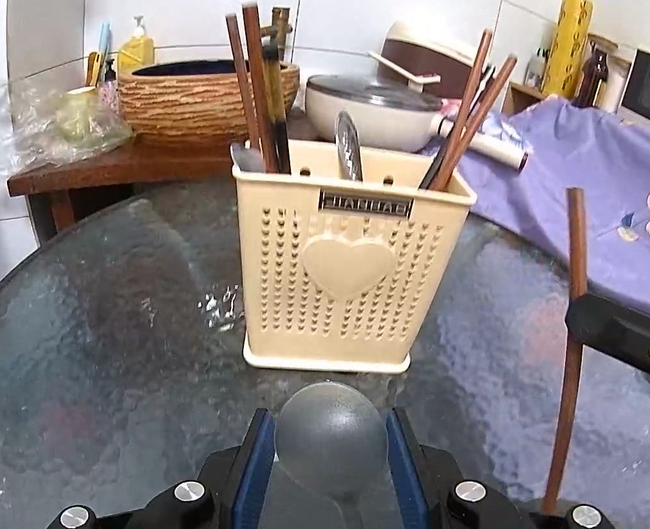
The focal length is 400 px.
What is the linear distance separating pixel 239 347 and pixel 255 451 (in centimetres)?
22.6

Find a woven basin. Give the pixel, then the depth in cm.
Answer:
(205, 102), 62.7 cm

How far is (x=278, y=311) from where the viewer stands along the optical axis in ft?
0.89

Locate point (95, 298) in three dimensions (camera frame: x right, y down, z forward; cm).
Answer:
(-22.4, 2.7, 33.9)

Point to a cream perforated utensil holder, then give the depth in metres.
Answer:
(353,276), 0.249 metres

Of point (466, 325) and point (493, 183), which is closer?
point (466, 325)

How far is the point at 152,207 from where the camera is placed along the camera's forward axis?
1.641ft

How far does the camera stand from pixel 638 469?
0.763ft

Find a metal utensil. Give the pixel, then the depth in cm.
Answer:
(350,147), 26.4 cm

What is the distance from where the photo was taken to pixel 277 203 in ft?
0.72

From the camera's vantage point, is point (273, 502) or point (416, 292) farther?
point (416, 292)

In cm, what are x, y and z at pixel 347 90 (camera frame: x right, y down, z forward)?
(4.0, -32.4, 68.3)

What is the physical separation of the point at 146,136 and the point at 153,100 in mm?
95

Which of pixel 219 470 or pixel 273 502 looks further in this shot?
pixel 273 502

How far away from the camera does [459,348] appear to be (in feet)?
1.11

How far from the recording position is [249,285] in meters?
0.26

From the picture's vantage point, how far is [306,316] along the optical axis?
0.895 feet

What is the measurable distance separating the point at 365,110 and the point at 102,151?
50.2cm

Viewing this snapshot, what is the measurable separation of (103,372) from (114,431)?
58mm

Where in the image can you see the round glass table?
(76, 346)

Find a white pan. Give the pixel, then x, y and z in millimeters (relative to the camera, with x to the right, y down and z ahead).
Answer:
(372, 111), at (84, -276, 671)

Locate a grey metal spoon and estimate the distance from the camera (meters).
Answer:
(331,446), 0.108 meters

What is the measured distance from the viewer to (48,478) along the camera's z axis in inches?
7.33
